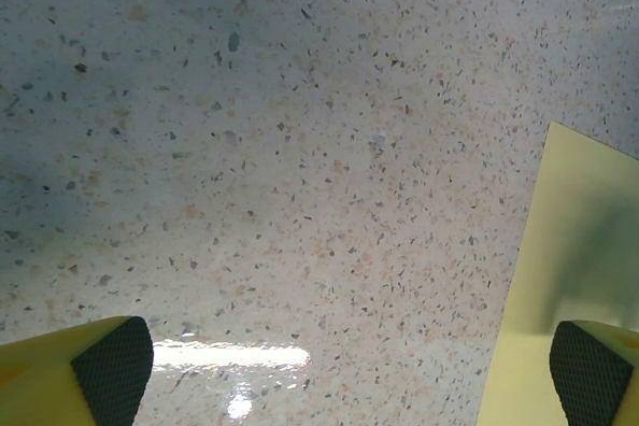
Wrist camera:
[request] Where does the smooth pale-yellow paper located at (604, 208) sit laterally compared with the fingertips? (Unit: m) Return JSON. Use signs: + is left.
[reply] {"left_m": -0.156}
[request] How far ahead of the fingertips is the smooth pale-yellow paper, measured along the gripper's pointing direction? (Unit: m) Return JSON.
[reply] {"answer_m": 0.157}
